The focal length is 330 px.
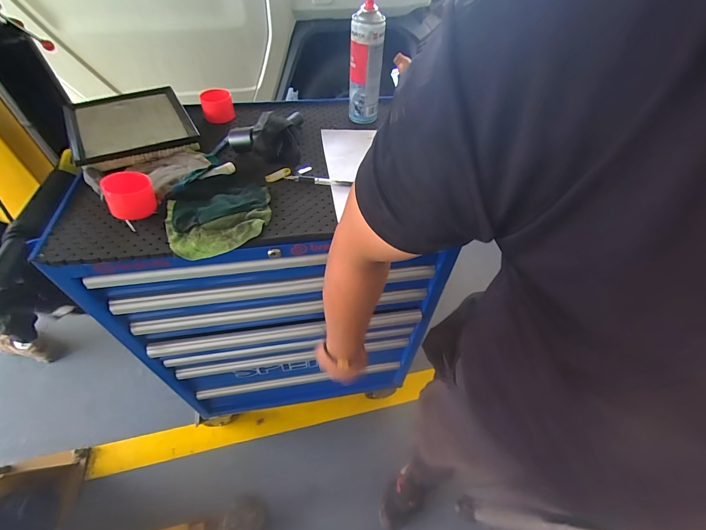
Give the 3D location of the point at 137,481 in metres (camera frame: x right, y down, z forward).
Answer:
(-0.705, 0.710, 1.086)

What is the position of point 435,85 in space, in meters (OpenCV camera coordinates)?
(0.044, -0.096, 0.177)

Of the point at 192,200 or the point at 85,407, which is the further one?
the point at 85,407

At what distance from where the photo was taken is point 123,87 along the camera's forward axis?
178.0 cm

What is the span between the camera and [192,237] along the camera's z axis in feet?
1.66

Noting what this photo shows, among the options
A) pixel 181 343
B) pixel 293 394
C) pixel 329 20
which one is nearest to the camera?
pixel 181 343

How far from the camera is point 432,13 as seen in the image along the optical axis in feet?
5.98

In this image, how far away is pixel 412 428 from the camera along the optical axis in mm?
1211

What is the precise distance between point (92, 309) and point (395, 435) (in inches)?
40.41

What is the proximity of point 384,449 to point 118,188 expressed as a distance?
1137 mm

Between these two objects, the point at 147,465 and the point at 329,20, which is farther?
the point at 329,20

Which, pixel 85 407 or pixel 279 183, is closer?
pixel 279 183

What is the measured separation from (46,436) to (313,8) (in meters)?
2.05

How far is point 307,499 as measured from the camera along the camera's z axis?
1.09 meters

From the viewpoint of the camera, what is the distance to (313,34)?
5.545 ft

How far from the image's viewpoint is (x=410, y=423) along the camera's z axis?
1.22 meters

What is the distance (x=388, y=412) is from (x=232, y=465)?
576 mm

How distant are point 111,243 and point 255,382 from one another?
1.962 feet

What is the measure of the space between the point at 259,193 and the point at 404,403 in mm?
1041

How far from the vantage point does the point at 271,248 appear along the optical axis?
0.53m

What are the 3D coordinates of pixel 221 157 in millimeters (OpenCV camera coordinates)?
(-257, -210, 647)

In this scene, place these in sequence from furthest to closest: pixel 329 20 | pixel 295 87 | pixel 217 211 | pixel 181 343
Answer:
pixel 295 87 → pixel 329 20 → pixel 181 343 → pixel 217 211

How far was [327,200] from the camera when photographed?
571 millimetres
